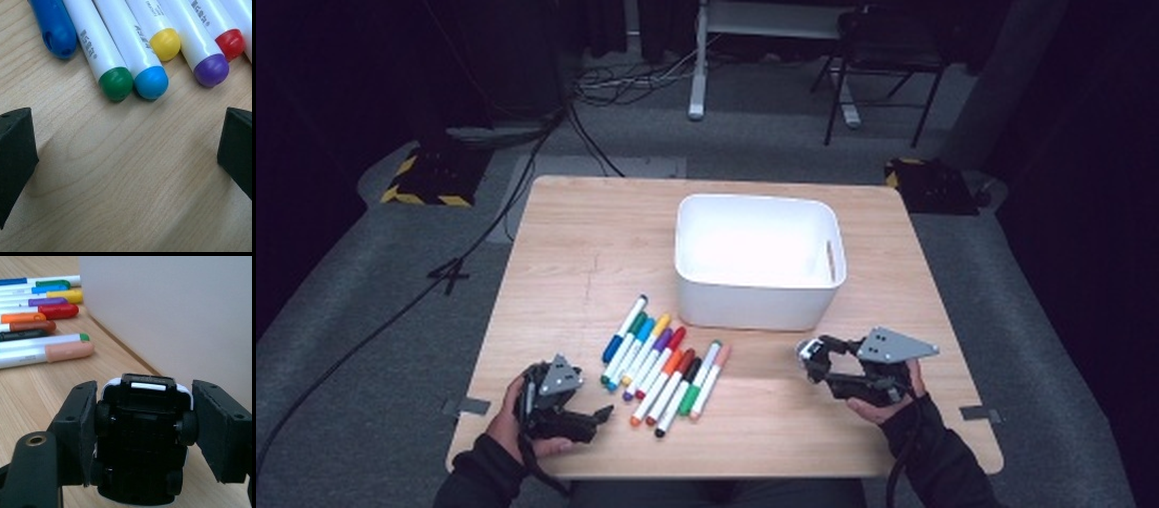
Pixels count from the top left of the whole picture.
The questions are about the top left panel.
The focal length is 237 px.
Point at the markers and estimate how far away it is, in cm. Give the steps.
Location: (142, 49)
Edges: (120, 51), (146, 39)
Size in the image = √((146 - 120)² + (51 - 39)²) = 29 px
Real size ≈ 1.4 cm
Depth = focal length · real size / size in the image = 237 · 1.4 / 29 = 11.4 cm
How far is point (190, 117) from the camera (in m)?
0.109
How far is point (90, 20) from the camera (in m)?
0.115
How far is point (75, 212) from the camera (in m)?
0.092
